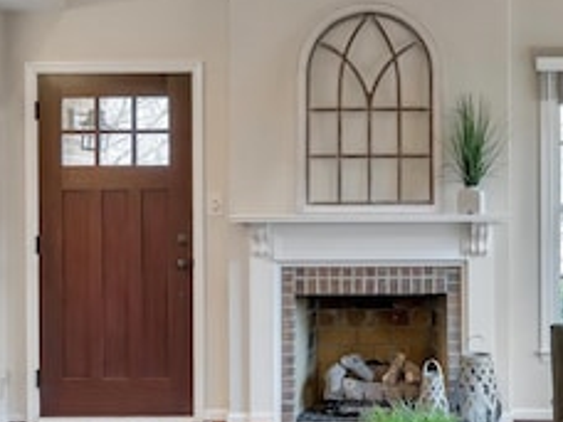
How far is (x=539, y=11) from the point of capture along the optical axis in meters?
5.15

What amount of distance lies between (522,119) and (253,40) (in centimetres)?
161

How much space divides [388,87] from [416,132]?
30 cm

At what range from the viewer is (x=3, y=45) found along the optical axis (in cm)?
551

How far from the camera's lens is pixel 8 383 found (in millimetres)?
5583

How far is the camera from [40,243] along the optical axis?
219 inches

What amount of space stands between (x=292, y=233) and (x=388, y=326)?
0.95 meters

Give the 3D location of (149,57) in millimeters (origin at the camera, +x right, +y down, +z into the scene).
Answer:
(-749, -892, 5448)

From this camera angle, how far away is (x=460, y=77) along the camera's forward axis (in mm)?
5114

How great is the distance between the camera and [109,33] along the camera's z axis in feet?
18.0

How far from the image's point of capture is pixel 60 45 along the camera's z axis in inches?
217

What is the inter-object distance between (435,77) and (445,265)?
107 centimetres

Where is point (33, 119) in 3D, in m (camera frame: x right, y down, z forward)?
(-1.41, -0.53, 5.51)

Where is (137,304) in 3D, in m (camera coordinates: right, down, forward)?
(-0.82, 0.54, 5.51)

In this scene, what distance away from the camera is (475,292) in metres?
5.13

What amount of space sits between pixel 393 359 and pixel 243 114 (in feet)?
5.73

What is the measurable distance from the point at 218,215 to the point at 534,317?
1.92 meters

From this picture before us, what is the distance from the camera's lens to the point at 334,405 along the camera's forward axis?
218 inches
